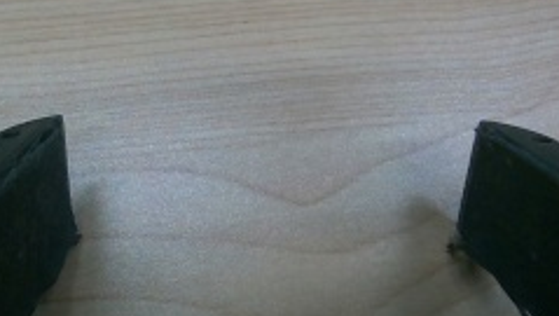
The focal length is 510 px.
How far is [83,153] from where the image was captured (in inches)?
4.20

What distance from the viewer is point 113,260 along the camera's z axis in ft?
0.323

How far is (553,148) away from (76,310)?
0.085 m

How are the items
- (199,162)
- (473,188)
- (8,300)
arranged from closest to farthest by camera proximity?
(8,300) → (473,188) → (199,162)

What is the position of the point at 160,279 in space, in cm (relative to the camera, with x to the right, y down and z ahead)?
(-2.3, 2.4, 9.8)

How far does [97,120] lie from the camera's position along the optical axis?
11.0cm

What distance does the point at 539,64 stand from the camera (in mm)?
127

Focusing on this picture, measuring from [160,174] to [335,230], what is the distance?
0.038m

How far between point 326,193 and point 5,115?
0.240 feet

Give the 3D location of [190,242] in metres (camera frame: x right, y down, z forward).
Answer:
(-0.018, 0.017, 0.102)

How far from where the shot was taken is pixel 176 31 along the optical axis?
12.1 cm

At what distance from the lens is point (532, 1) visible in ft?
0.443

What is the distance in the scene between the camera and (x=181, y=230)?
102 mm

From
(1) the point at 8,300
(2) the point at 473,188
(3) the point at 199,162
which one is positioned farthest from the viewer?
(3) the point at 199,162

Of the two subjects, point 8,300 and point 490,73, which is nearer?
point 8,300

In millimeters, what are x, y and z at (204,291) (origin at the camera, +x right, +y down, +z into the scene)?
(-15, 26, 98)

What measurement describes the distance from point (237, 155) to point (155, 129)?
19 mm

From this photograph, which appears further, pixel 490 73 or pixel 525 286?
pixel 490 73

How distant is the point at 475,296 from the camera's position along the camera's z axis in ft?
0.340

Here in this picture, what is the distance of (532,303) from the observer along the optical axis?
7.8cm

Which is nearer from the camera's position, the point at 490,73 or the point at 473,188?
the point at 473,188

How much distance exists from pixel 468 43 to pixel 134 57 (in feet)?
0.265

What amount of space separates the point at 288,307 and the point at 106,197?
43 millimetres
